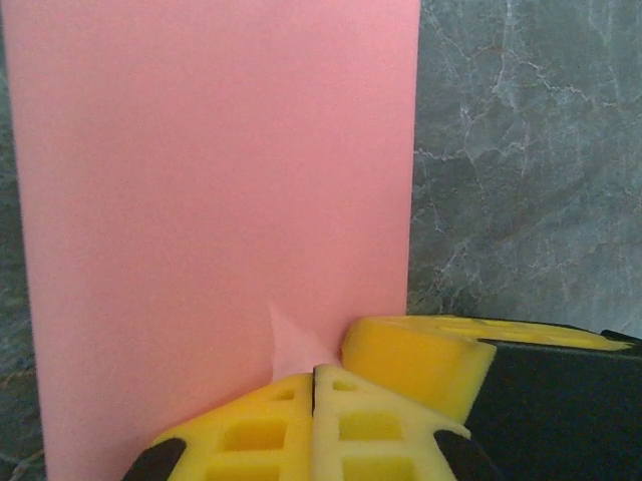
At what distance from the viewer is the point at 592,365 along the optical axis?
73 millimetres

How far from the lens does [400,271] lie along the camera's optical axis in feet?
0.380

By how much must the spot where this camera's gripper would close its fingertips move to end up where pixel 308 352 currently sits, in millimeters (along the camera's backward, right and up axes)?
(-6, -3, 7)

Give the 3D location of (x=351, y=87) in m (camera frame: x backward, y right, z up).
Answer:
(-0.098, 0.009, 0.038)

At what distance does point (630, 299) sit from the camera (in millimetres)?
212

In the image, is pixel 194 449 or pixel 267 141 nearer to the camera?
pixel 194 449

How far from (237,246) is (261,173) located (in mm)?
17

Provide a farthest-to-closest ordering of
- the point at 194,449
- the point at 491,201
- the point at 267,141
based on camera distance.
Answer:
the point at 491,201 → the point at 267,141 → the point at 194,449

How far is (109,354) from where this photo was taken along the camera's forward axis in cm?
7.3

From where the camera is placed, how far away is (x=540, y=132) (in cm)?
14.5

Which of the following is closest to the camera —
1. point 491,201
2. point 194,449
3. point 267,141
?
point 194,449

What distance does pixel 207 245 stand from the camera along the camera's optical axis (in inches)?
3.20

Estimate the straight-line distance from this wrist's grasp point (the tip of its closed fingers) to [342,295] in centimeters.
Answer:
2.4

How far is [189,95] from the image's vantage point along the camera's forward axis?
0.249 feet

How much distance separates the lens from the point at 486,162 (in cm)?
13.1

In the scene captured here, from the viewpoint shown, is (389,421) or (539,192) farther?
(539,192)

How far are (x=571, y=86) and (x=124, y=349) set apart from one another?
0.576ft

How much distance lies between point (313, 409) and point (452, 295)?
7.7 cm

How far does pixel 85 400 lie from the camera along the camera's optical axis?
0.237 ft

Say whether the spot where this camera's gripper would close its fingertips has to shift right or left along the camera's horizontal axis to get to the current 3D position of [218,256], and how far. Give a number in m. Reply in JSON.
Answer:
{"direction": "left", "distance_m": 0.022}

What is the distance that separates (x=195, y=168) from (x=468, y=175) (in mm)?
88

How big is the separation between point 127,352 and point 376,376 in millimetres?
55

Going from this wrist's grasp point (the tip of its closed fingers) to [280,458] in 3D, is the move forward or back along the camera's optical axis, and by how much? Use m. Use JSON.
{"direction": "back", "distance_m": 0.036}

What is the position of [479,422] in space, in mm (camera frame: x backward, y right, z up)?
(-76, 32, -35)

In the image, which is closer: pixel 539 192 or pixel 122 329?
pixel 122 329

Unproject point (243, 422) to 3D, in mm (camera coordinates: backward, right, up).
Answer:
(-71, -13, -33)
